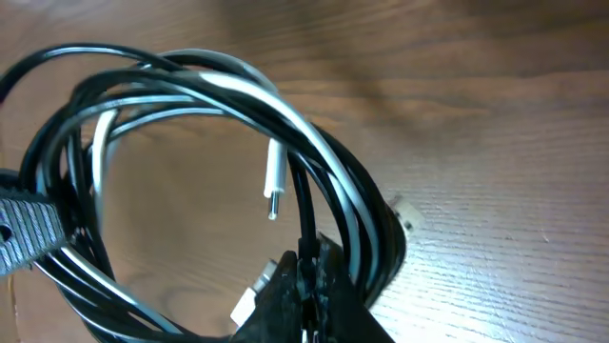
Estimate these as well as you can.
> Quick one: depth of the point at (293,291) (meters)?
Looks like 0.070 meters.
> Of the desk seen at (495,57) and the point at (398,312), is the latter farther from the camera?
Yes.
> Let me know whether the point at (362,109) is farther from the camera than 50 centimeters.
No.
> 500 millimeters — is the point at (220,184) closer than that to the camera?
Yes.
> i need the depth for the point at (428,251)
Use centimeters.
Roughly 22.6 centimeters.
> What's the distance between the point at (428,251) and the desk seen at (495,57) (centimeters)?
Around 13.9 centimeters.
